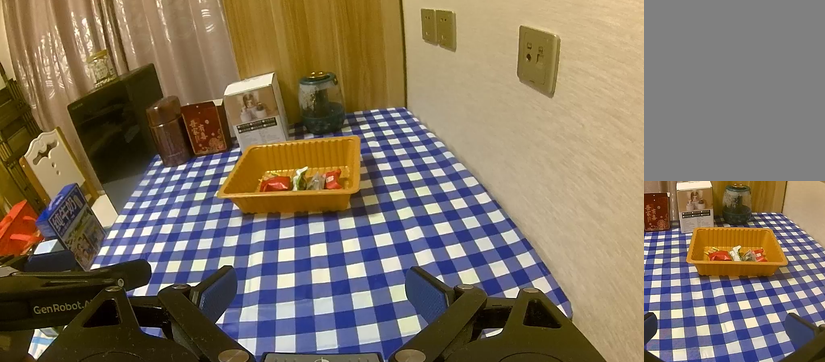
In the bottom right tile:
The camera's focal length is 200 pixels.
| the orange plastic tray near [700, 269] width, estimated | 27.7 centimeters. |
| Distance (the red box near [655, 212], the white carton near [695, 206]) | 16.2 centimeters. |
| the white carton near [695, 206] camera range | 71.2 centimeters. |
| closer to camera (the red box near [655, 212] vs the orange plastic tray near [700, 269]) | The orange plastic tray. |
